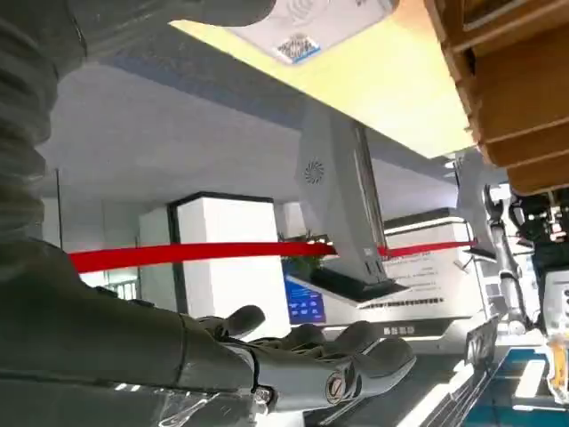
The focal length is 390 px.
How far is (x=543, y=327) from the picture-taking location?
1.824 m

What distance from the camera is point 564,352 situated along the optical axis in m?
1.772

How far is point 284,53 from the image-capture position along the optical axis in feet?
0.805

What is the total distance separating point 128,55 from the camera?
1.509 m

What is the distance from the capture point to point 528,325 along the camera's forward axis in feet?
6.441

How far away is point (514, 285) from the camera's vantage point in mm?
1942

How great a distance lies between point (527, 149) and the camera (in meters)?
0.222

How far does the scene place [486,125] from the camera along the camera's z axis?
21.6cm
